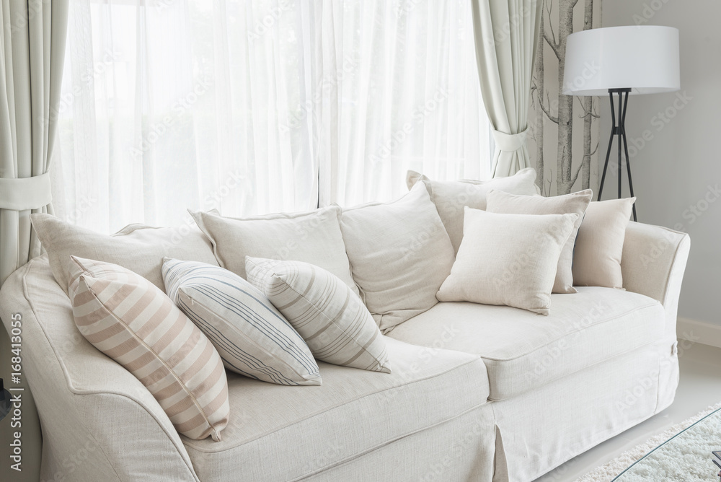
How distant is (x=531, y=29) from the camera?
332 centimetres

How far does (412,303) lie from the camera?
92.7 inches

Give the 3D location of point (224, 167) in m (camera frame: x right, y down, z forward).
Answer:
(-0.55, -0.30, 2.40)

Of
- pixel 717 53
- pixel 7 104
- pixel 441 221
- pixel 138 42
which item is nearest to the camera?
pixel 7 104

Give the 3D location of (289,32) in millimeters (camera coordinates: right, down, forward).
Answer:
(-299, -880, 2523)

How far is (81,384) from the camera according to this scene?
1231mm

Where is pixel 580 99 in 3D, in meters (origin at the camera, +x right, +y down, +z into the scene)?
(1.40, -0.90, 3.81)

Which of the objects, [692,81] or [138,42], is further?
[692,81]

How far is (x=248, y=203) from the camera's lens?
2.49m

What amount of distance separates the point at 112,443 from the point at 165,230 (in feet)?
3.13

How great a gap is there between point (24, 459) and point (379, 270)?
4.37 feet

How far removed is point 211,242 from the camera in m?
2.04

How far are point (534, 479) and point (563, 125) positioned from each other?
239 centimetres

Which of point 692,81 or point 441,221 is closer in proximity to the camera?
point 441,221

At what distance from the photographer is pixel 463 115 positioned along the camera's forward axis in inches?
127

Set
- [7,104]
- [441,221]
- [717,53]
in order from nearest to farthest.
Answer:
[7,104]
[441,221]
[717,53]

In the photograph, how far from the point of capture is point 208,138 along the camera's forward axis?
236cm

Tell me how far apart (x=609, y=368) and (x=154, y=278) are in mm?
1650

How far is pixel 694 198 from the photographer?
3.50 metres

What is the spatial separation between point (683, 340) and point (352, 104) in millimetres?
2415

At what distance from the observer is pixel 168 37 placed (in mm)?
2211

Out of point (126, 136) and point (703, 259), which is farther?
point (703, 259)

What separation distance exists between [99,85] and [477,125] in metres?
1.96
